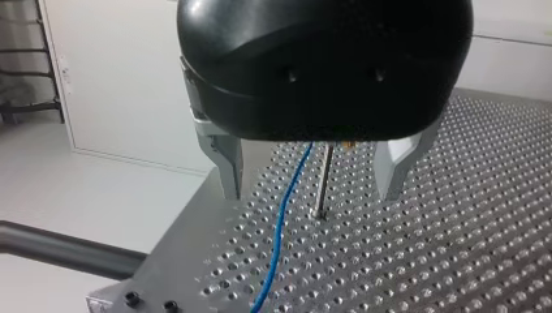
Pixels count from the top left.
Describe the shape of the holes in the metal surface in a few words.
Small and round
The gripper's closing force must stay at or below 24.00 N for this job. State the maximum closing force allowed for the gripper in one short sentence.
The maximum closing force allowed is 24.00 N.
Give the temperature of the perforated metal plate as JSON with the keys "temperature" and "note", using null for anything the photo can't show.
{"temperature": null, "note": "The photo can't show how warm or cold the plate is."}
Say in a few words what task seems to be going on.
Possibly handling or routing a cable
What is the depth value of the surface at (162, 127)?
approximately 1.62 meters
